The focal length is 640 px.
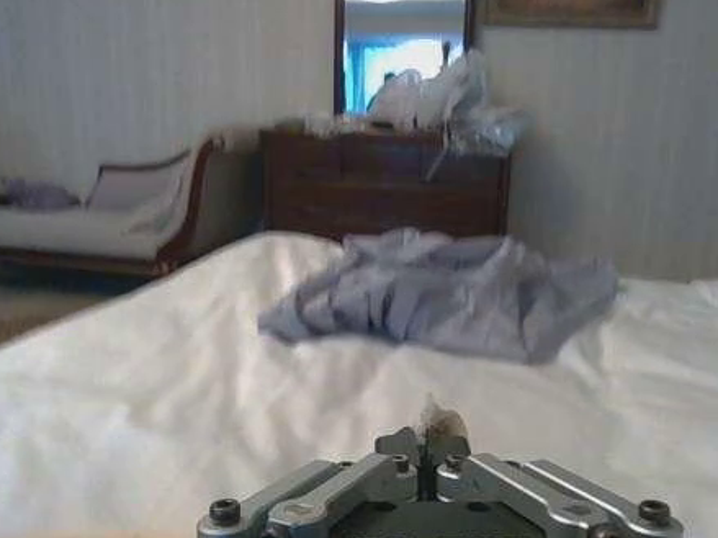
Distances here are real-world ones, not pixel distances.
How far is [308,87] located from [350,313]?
8.987ft

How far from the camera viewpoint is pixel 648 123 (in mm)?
3039

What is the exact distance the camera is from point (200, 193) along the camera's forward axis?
2914mm

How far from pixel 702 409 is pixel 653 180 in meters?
2.69

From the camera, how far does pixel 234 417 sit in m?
0.62

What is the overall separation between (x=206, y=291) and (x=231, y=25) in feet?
8.96

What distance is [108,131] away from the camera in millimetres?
3771

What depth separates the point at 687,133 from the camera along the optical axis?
118.15 inches

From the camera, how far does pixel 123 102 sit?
3715mm

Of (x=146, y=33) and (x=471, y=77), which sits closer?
(x=471, y=77)

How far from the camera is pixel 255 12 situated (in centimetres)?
341.7

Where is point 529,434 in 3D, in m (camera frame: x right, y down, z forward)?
(0.168, 0.164, 0.620)

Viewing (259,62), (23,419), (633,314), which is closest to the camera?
(23,419)

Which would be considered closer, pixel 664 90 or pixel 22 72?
pixel 664 90

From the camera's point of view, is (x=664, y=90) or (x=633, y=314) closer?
(x=633, y=314)

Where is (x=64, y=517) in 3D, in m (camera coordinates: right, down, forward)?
(-0.220, 0.186, 0.476)

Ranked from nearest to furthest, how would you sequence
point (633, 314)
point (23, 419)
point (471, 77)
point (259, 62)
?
point (23, 419)
point (633, 314)
point (471, 77)
point (259, 62)

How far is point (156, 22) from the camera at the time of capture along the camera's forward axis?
3.57m

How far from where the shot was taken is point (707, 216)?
304.5 centimetres

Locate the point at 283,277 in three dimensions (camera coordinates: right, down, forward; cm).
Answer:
(-14.4, 1.7, 124.0)

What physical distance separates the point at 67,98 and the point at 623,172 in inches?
122.18

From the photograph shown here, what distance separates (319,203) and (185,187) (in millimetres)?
608

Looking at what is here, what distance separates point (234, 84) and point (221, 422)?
10.408ft
